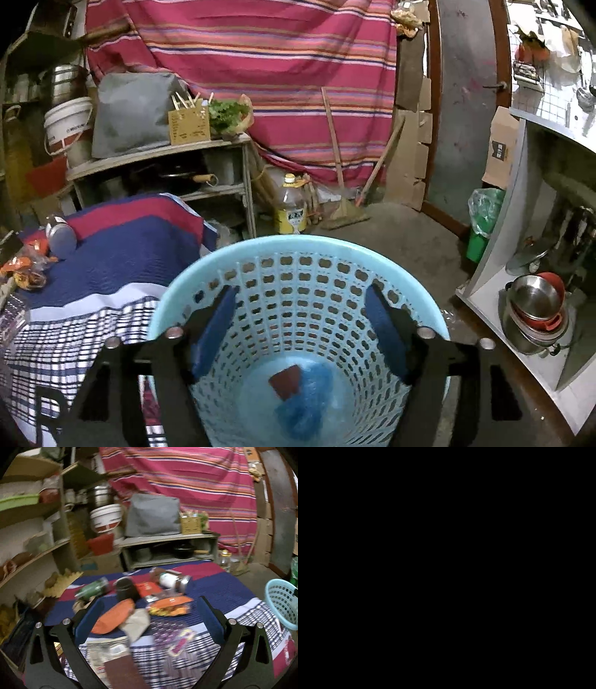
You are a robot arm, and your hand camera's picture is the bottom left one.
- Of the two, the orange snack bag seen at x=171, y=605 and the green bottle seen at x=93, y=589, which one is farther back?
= green bottle
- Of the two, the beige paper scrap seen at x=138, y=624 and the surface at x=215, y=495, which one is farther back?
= surface at x=215, y=495
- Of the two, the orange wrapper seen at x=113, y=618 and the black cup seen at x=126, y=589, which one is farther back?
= black cup
